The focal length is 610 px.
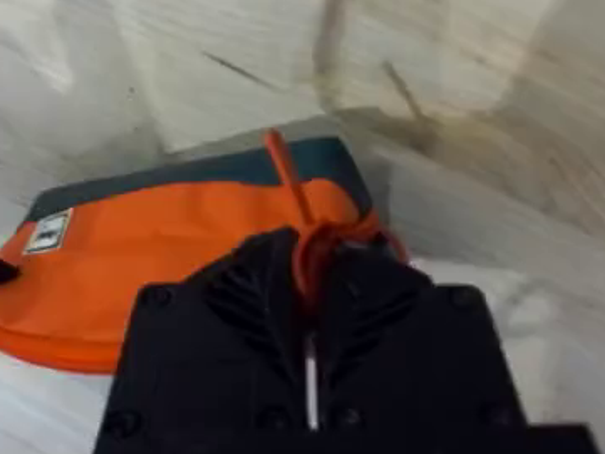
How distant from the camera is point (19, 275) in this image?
0.284 metres

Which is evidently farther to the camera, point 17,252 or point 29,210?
point 29,210

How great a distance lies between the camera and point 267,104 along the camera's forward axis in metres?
0.285

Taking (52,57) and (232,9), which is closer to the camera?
(232,9)

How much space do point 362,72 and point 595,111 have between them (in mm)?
95

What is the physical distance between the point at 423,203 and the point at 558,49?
8.6cm

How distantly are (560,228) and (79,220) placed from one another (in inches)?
8.47

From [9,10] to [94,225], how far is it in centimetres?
13.0

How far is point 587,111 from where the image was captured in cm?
24.2

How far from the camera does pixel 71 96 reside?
320mm

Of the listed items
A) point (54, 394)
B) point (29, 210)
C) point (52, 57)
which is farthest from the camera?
point (54, 394)

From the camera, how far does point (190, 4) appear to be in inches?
10.87

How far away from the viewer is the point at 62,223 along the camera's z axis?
0.291 meters

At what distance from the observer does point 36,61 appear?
31.8cm

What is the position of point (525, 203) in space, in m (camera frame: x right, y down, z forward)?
(0.097, -0.010, 0.266)

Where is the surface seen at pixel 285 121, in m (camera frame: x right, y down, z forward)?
(-0.008, -0.050, 0.286)

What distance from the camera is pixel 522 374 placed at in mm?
302

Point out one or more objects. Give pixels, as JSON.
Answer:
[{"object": "bag", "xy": [165, 255]}]
